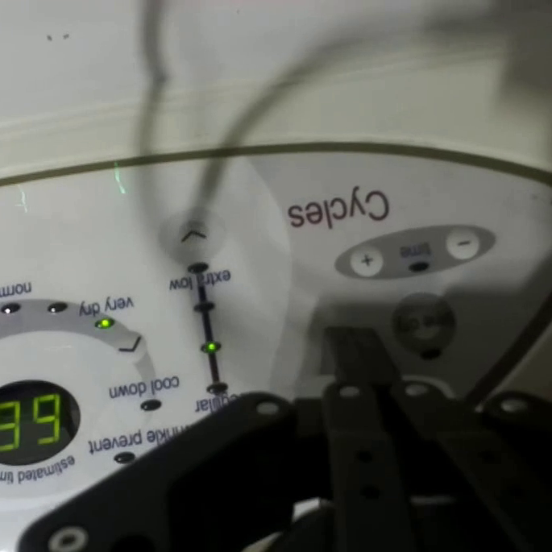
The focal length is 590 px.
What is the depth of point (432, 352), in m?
0.183
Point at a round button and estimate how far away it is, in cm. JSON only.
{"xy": [367, 259], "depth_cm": 18.6}
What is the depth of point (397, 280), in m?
0.185
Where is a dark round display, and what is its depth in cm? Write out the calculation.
Pixel: (26, 417)
Endpoints: (14, 383), (34, 463)
Size in the image = sqrt((34 - 14)^2 + (463 - 383)^2) = 82 px
Actual size ≈ 2.5 cm
Depth = focal length * actual size / size in the image = 590 * 2.5 / 82 = 18.0 cm
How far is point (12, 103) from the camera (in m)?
0.197
